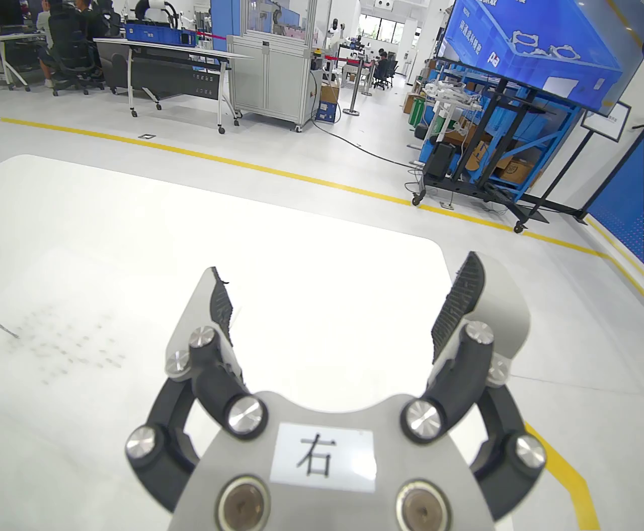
Question: Figure out the depth difference between point 528,87 and the closer point 171,200
(Unit: m) Leave out the unit.
Answer: 1.1

Question: does point 204,141 exceed 5 metres in distance from the camera
Yes or no?
Answer: no

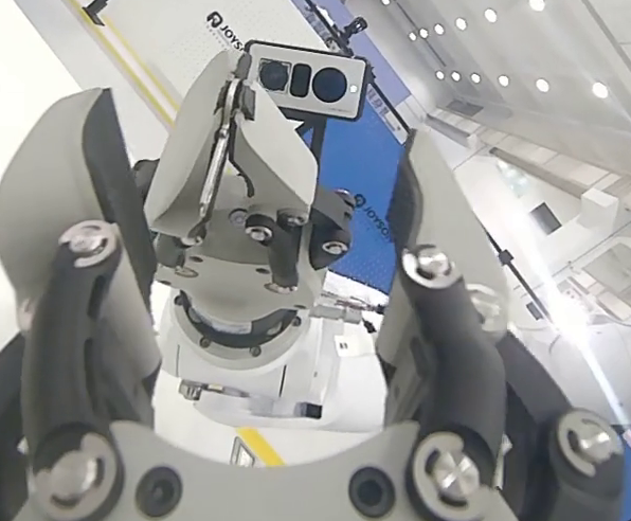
Question: does point 184,10 exceed 3.7 metres in distance from the camera
Yes or no?
Answer: no

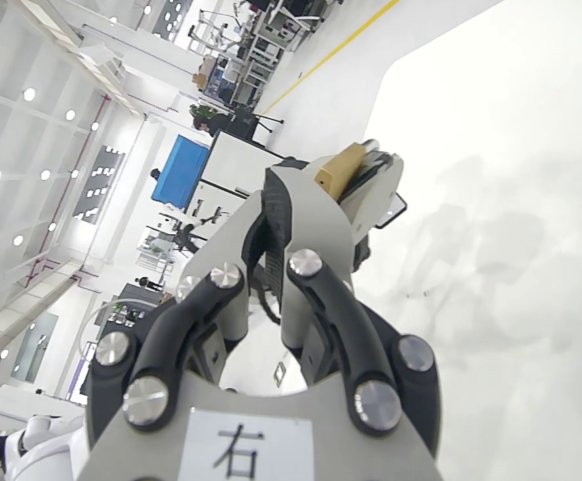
Question: does point 400,354 exceed 0.05 metres in distance from the camera
Yes or no?
Answer: yes

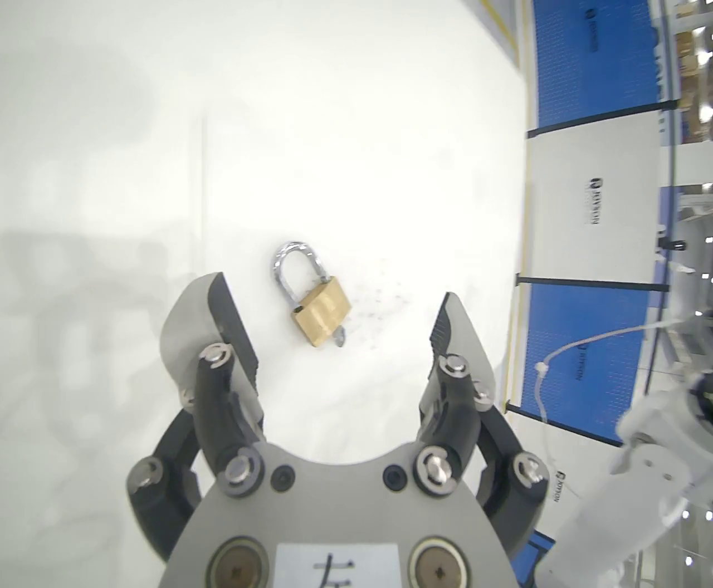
Question: does point 589,392 exceed 1.2 metres in distance from the camera
Yes or no?
Answer: yes

